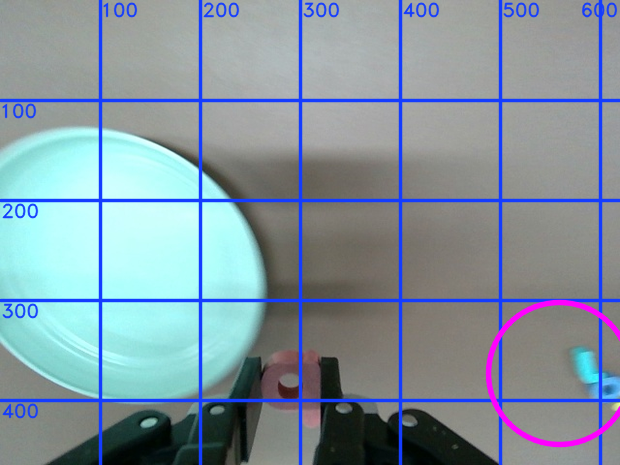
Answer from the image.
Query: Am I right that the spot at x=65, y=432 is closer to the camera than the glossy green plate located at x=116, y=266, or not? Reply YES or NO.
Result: NO
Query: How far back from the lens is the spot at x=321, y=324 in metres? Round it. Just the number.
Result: 0.29
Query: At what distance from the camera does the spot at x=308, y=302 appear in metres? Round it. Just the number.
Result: 0.28
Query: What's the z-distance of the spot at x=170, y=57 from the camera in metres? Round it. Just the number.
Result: 0.23
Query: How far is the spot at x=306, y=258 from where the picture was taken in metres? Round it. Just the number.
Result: 0.27
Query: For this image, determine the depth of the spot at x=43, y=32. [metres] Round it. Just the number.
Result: 0.22
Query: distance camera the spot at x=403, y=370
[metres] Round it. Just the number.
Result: 0.30
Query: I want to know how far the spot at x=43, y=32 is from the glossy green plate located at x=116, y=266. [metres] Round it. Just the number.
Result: 0.15
